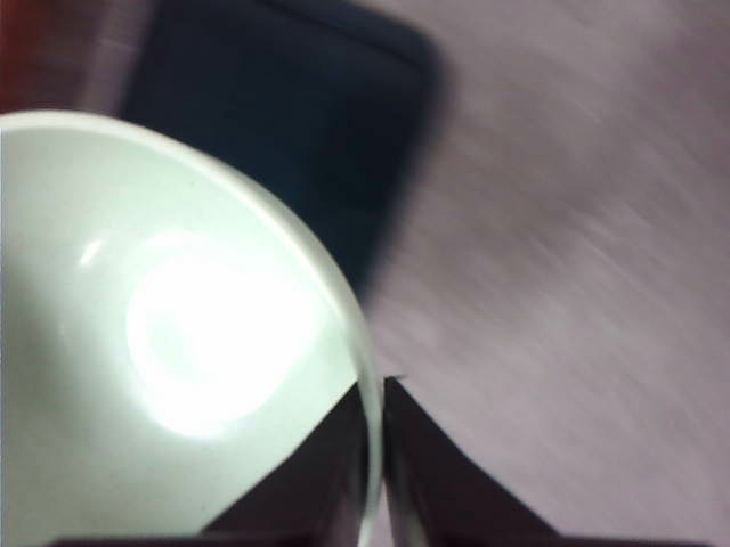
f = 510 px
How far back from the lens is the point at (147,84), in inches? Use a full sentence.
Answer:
The z-distance from the camera to the point at (147,84) is 10.7 in.
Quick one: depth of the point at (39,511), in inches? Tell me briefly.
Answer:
The scene depth at the point at (39,511) is 5.6 in.
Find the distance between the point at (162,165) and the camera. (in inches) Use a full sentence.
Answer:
The picture puts the point at (162,165) at a depth of 5.1 in.
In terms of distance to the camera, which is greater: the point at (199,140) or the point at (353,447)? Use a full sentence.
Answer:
Of the point at (199,140) and the point at (353,447), the more distant from the viewpoint is the point at (199,140).
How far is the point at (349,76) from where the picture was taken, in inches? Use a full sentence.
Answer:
The camera is separated from the point at (349,76) by 10.1 in.
